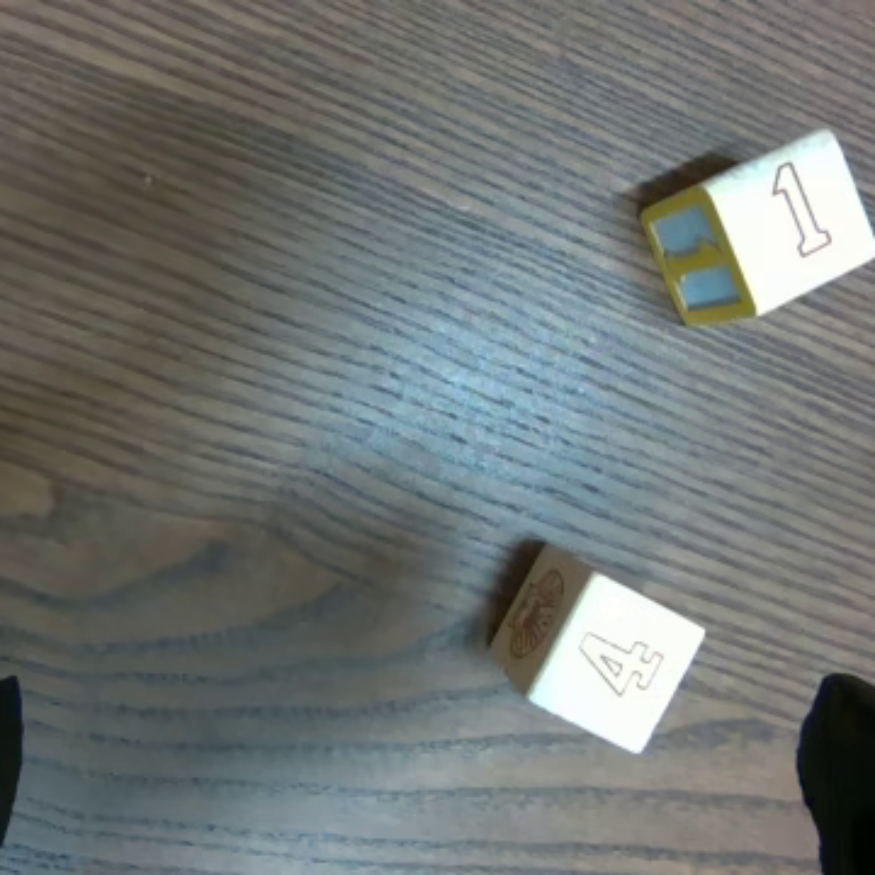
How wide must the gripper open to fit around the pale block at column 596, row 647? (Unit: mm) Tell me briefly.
The real width of the pale block at column 596, row 647 is roughly 39 mm.
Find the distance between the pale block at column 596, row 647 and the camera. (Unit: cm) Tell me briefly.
The z-distance from the camera to the pale block at column 596, row 647 is 16.3 cm.
